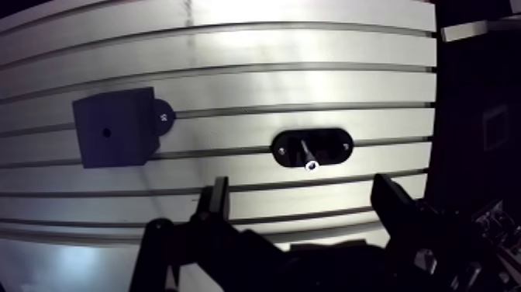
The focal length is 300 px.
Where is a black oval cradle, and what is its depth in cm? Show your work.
Location: (333, 146)
Endpoints: (269, 149), (353, 149)
Size in pixels = 353 - 269 = 84 px
True size ≈ 10.5 cm
Depth = focal length × true size / size in pixels = 300 × 10.5 / 84 = 37.5 cm
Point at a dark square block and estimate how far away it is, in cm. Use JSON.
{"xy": [115, 127], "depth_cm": 27.9}
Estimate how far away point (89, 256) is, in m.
0.391
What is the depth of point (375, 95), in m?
0.354
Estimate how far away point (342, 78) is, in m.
0.346
